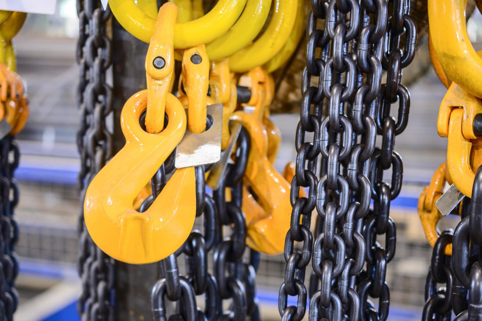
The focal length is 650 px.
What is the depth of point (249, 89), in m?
0.919
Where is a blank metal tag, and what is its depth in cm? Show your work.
Pixel: (224, 157)
Endpoints: (211, 188), (238, 122)
Span in the image = sqrt((238 - 211)^2 + (188 - 122)^2) = 71 px
Physical span: about 9.5 cm
Depth = focal length * physical span / span in the image = 650 * 9.5 / 71 = 87.0 cm
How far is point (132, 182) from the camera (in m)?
0.736
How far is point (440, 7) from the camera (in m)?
0.695
